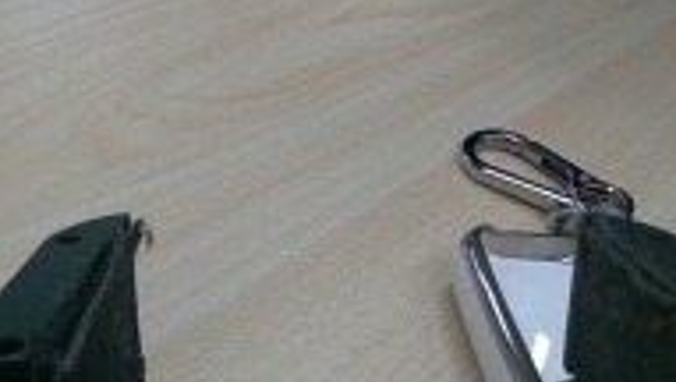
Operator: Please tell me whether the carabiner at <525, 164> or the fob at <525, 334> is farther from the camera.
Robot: the carabiner
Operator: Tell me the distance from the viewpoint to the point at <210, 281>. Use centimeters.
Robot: 16.0 centimeters
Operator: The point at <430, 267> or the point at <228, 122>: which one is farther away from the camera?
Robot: the point at <228, 122>
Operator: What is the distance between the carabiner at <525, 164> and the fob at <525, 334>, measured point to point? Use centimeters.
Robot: 7.6 centimeters
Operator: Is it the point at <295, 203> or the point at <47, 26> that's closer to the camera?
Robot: the point at <295, 203>
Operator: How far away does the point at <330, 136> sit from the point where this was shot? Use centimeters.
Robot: 20.7 centimeters
